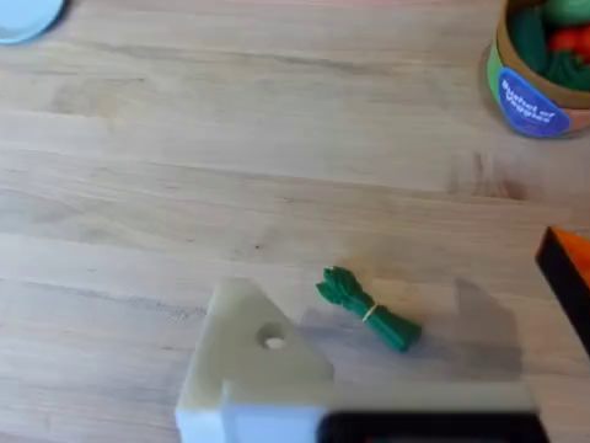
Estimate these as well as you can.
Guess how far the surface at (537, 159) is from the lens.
Roughly 16.4 inches.
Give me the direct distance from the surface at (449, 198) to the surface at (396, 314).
Roughly 4.8 inches.
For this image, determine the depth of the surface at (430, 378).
Roughly 15.2 inches.
